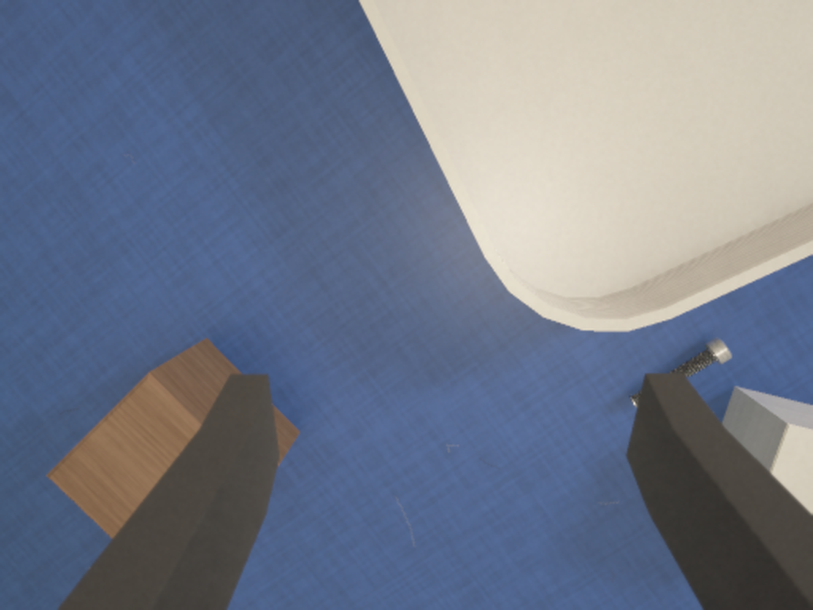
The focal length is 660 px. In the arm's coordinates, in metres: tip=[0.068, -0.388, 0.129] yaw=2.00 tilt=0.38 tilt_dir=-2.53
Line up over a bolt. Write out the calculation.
Bolt: at (699, 361)
Where the gripper would land: (455, 317)
Offset right in the picture ~ 0.090 m
Offset up in the picture ~ -0.014 m
Picture right, in the arm's axes = (cos(yaw), sin(yaw)) = (cos(2.00), sin(2.00)) = (-0.416, 0.909)
Picture up, in the arm's axes = (-sin(yaw), cos(yaw)) = (-0.909, -0.416)
Move = offset right * picture right + offset up * picture up = 0.090 * (-0.416, 0.909) + (-0.014) * (-0.909, -0.416) = (-0.025, 0.088) m
Target = tip + move = (0.068, -0.388) + (-0.025, 0.088) = (0.043, -0.300) m
Distance to move = sqrt((-0.025)**2 + 0.088**2) = 0.091 m
Already lined up (within 0.02 m)? 0.091 >= 0.02, so no
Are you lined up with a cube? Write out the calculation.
Cube: at (148, 436)
Where the gripper would land: (455, 317)
Offset right in the picture ~ -0.100 m
Offset up in the picture ~ -0.030 m
Picture right, in the arm's axes = (cos(yaw), sin(yaw)) = (cos(2.00), sin(2.00)) = (-0.416, 0.909)
Picture up, in the arm's axes = (-sin(yaw), cos(yaw)) = (-0.909, -0.416)
Move = offset right * picture right + offset up * picture up = -0.100 * (-0.416, 0.909) + (-0.030) * (-0.909, -0.416) = (0.069, -0.078) m
Target = tip + move = (0.068, -0.388) + (0.069, -0.078) = (0.137, -0.466) m
Distance to move = sqrt(0.069**2 + (-0.078)**2) = 0.104 m
Lined up (within 0.02 m)? 0.104 >= 0.02, so no
